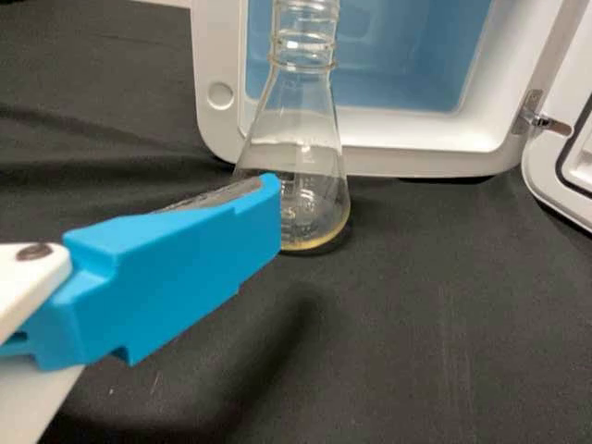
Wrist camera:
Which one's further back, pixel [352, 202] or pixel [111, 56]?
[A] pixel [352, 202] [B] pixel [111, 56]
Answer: B
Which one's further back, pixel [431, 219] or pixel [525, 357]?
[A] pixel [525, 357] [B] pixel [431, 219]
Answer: B
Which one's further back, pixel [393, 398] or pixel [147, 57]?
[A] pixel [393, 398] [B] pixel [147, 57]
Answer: B
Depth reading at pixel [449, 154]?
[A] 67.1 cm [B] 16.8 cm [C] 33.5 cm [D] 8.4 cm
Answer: C
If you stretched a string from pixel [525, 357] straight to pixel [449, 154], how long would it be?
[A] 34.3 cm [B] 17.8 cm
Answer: B
